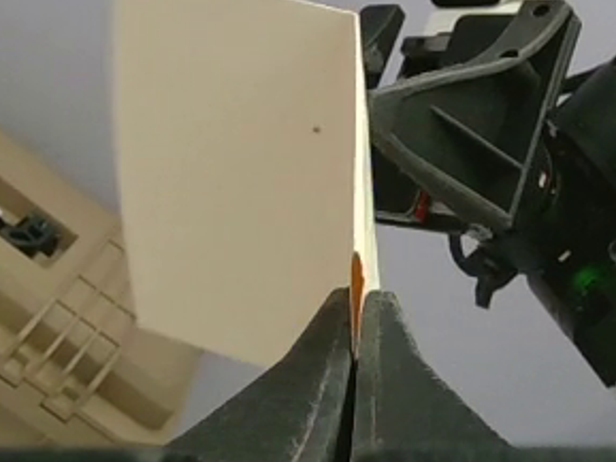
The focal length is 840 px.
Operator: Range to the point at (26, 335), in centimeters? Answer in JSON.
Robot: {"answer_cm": 56.1}
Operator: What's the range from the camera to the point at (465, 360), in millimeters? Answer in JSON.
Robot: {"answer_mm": 844}
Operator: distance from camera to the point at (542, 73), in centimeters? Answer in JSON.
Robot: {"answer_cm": 32.7}
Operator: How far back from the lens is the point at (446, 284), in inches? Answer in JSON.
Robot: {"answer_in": 32.1}
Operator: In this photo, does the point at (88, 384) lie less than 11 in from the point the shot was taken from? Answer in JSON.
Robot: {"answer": false}
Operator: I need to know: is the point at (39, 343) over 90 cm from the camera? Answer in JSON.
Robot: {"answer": false}
